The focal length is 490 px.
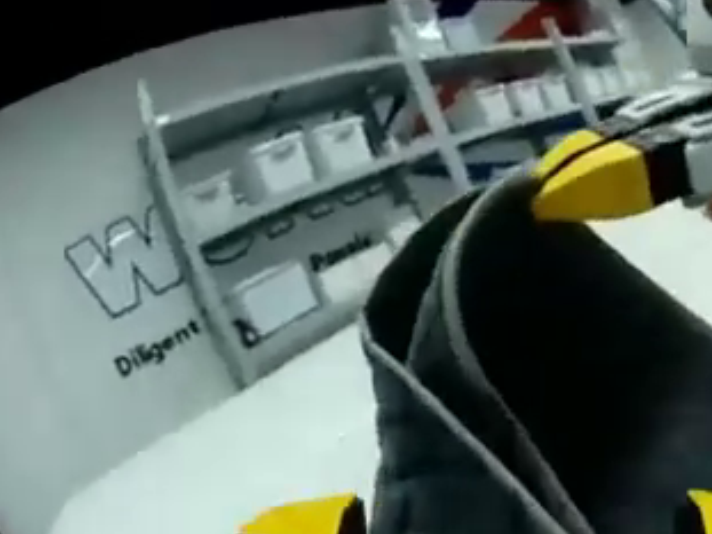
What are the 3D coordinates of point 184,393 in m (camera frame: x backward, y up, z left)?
(-2.507, -0.655, 0.985)

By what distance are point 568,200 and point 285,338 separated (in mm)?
2183

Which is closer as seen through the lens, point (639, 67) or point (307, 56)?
point (307, 56)

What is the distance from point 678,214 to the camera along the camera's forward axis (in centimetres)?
69.1

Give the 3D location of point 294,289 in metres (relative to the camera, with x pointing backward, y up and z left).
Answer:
(-2.466, -0.112, 0.319)

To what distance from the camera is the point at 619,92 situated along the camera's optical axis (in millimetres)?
3641

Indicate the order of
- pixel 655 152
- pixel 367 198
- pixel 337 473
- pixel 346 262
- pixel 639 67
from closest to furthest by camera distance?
pixel 655 152 < pixel 337 473 < pixel 346 262 < pixel 367 198 < pixel 639 67

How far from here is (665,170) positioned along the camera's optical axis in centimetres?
16.0

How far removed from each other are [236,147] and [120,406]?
5.182 ft

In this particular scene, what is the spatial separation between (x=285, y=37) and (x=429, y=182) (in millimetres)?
1465

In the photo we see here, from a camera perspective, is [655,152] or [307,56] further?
[307,56]

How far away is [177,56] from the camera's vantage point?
277.6 centimetres

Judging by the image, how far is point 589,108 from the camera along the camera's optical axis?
10.856ft

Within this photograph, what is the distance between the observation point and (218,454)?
640 millimetres

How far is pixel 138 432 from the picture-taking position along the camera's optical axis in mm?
2345

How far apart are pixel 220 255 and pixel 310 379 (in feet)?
6.577

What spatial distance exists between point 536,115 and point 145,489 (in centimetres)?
319.6

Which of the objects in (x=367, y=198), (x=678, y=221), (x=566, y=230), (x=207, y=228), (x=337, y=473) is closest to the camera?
(x=566, y=230)

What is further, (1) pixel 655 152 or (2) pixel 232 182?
(2) pixel 232 182

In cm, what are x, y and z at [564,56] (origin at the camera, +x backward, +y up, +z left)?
(-327.4, 167.9, -151.5)

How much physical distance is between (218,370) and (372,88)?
1.907m

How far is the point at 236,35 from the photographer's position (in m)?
2.964

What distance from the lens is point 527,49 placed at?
124.85 inches
